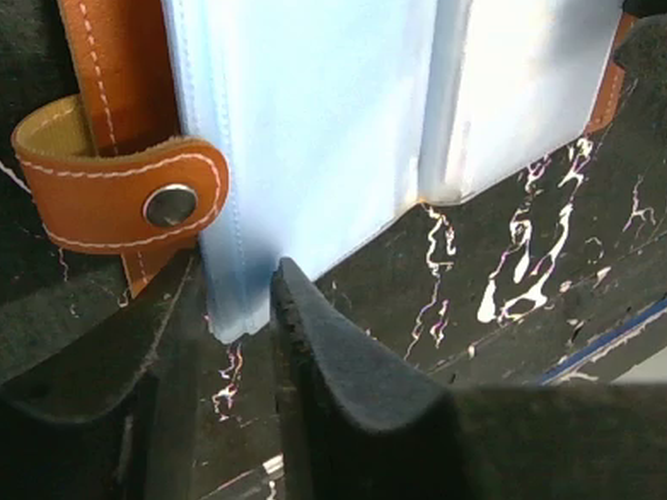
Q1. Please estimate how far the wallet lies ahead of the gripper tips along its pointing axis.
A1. 1.9 centimeters

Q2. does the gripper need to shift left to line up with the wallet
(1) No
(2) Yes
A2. (1)

